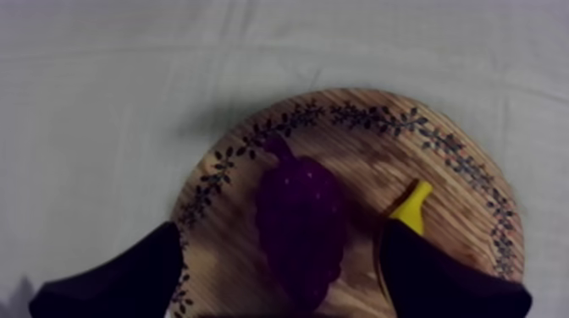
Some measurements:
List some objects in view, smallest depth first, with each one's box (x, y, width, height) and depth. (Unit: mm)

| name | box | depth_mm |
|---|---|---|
| purple grape bunch | [256, 136, 90, 176] | 210 |
| round wooden plate | [171, 89, 353, 229] | 249 |

